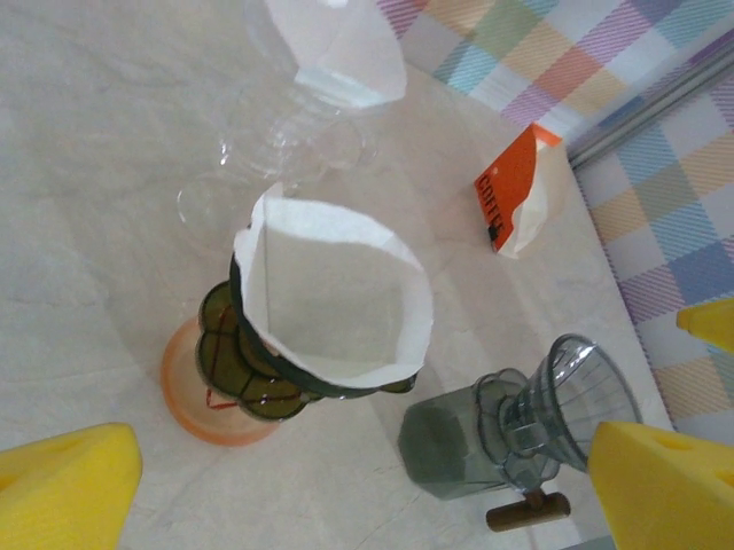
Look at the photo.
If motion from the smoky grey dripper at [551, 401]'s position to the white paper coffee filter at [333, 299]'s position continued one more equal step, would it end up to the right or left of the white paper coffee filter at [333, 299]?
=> left
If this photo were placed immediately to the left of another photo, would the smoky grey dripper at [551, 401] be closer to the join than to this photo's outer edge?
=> yes
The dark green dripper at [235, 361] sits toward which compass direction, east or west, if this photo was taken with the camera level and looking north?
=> west
